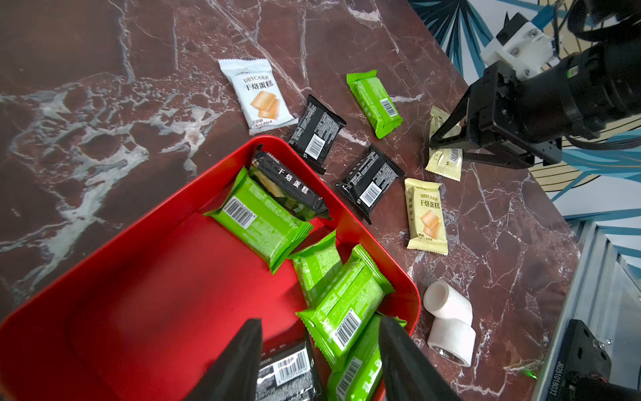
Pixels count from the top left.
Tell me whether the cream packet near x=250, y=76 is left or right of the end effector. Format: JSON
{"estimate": "left"}
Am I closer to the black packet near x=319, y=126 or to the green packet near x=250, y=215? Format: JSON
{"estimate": "green packet"}
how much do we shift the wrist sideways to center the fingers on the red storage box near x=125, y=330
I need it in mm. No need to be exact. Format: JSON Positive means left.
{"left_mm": 135}
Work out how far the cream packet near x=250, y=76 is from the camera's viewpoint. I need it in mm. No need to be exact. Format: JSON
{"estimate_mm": 238}
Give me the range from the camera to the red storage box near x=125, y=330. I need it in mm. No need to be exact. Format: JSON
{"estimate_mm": 156}
